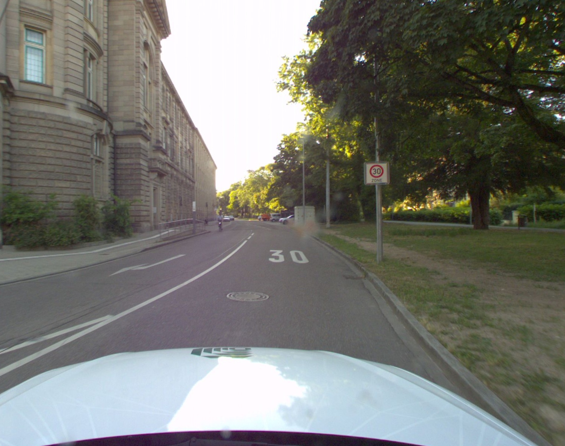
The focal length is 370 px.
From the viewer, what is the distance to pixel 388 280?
8.50 metres

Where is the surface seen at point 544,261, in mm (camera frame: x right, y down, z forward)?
(6726, 960, 11189)

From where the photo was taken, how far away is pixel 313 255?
13954 millimetres

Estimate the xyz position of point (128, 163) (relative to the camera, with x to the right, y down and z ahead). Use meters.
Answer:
(-10.24, -3.91, 22.70)

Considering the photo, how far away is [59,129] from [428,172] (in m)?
19.3

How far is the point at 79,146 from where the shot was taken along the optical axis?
54.7 feet

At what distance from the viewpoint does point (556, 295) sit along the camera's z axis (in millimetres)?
7113

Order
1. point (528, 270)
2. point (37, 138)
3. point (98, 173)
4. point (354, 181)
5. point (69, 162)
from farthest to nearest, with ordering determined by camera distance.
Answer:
point (354, 181) > point (98, 173) > point (69, 162) > point (37, 138) > point (528, 270)

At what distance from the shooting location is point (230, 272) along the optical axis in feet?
30.7

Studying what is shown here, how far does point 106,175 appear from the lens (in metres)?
20.1

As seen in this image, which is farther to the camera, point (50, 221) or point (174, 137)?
point (174, 137)

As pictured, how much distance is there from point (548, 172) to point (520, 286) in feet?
57.8

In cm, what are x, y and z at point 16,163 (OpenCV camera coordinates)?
(-1184, -259, 1437)

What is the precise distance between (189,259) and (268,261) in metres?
2.57

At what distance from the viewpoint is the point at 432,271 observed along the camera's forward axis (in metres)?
9.62

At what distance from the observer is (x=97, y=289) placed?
22.8 ft

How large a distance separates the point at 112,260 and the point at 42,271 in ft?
9.42

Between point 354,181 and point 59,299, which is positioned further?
point 354,181

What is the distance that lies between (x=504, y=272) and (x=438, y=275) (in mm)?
1770

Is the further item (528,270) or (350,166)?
(350,166)

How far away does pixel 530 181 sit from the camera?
20.9 metres

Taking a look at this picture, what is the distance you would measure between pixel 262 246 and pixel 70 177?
9878 mm

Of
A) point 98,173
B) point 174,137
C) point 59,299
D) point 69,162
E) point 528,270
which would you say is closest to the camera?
point 59,299
